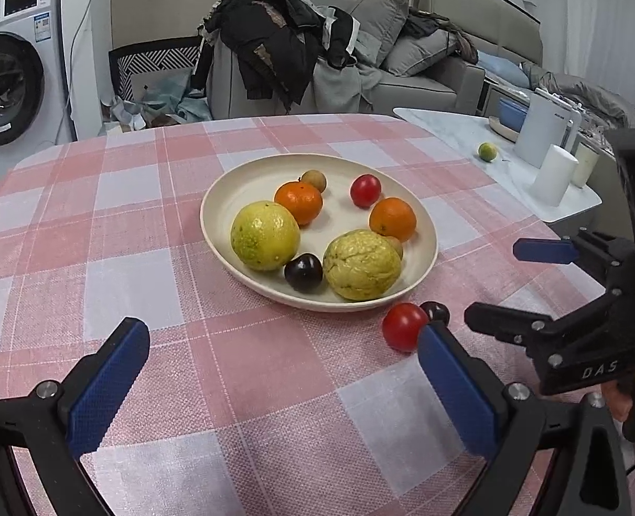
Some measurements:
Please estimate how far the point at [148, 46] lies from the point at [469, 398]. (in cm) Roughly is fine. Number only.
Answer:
182
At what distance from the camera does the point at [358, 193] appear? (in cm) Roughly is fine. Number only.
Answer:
30
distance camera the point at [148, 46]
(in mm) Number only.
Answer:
1220
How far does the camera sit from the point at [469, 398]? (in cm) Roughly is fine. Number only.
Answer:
8
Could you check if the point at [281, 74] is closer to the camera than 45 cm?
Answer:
no
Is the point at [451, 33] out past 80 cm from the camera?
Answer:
yes
